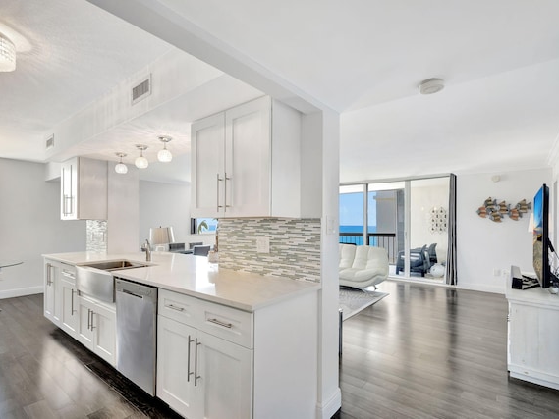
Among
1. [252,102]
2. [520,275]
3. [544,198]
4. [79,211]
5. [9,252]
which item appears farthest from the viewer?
[9,252]

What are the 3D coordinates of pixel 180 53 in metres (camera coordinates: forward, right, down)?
(1.92, -0.63, -0.99)

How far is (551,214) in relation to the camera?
15.3 ft

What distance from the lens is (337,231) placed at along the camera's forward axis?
86.3 inches

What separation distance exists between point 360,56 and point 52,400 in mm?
3048

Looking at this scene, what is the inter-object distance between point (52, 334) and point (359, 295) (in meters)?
4.30

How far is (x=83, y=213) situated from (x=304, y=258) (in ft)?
10.5

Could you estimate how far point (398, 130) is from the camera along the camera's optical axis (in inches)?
134

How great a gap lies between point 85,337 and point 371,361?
2705 mm

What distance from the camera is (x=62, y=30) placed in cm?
178

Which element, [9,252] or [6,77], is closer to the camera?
[6,77]

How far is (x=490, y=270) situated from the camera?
5.63m

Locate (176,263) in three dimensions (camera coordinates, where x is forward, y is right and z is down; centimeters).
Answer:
(307, -104, 55)

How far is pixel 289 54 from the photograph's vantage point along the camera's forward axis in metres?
1.45

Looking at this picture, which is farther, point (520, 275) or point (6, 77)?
point (520, 275)

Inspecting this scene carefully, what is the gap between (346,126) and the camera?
326cm

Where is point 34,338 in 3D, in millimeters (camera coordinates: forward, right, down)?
(3356, -2701, 1424)

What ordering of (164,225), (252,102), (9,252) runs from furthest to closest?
(164,225) > (9,252) > (252,102)

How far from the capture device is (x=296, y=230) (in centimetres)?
217

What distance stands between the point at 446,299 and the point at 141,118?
518 cm

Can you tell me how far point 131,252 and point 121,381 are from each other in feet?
6.77

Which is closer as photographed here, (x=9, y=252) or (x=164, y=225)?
(x=9, y=252)

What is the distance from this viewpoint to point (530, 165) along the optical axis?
5.15 m
